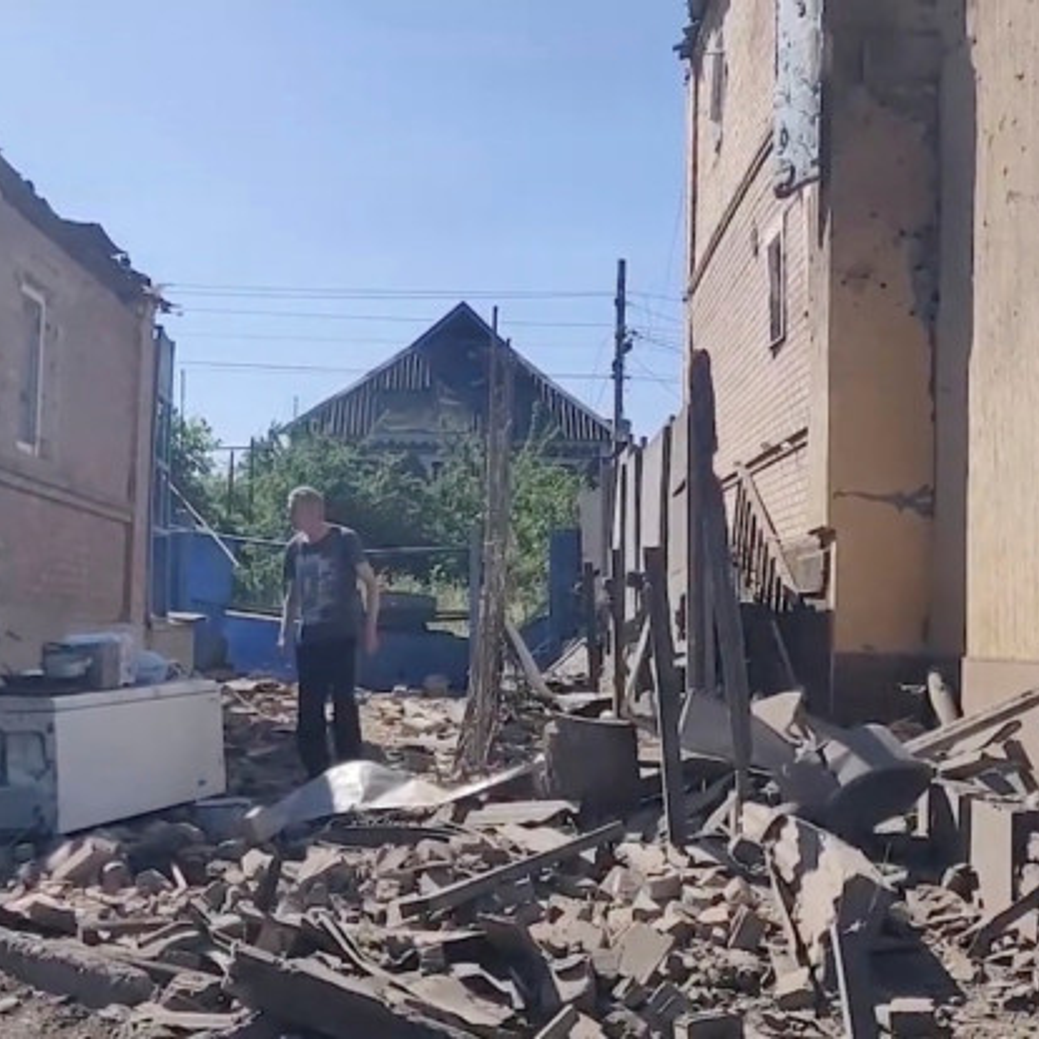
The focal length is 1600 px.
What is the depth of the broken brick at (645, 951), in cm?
498.0
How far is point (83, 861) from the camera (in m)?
7.127
